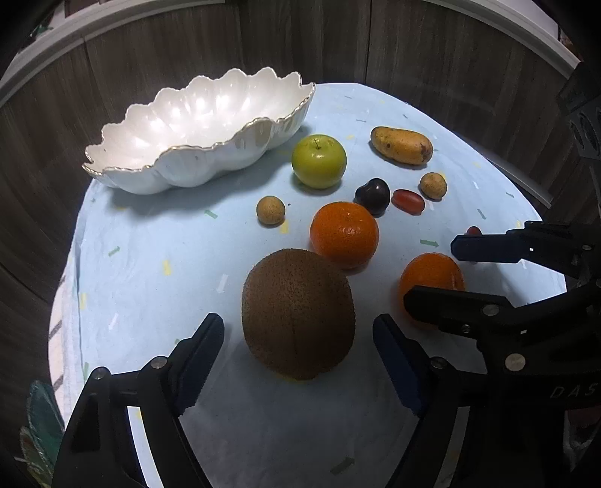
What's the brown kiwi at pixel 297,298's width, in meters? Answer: 0.050 m or so.
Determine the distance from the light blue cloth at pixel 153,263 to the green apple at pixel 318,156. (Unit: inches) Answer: They're about 6.2 in apart.
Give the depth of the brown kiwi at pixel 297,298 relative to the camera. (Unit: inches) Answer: The brown kiwi at pixel 297,298 sits about 3.6 in away.
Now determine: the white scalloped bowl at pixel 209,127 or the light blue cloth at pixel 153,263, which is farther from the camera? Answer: The farther one is the white scalloped bowl.
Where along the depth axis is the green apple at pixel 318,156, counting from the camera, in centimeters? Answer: It's roughly 17.1 cm from the lens.
